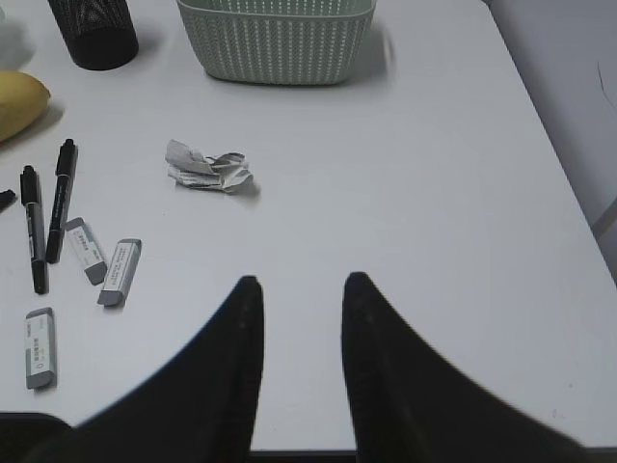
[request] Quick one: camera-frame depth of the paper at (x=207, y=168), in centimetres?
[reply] 40.3 cm
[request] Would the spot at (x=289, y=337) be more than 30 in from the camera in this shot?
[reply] Nope
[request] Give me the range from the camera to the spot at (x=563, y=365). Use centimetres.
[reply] 32.6 cm
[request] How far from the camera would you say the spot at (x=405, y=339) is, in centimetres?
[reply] 8.8 cm
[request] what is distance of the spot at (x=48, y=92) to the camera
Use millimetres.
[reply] 458 mm
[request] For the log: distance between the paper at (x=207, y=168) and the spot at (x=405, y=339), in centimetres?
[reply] 33.8 cm
